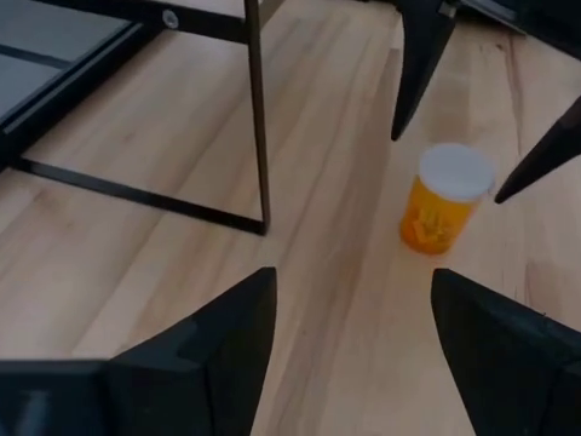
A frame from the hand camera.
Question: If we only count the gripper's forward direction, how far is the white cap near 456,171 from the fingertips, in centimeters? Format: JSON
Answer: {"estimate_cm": 13.2}

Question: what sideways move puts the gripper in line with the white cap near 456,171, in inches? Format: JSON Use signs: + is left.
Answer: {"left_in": -2.6}

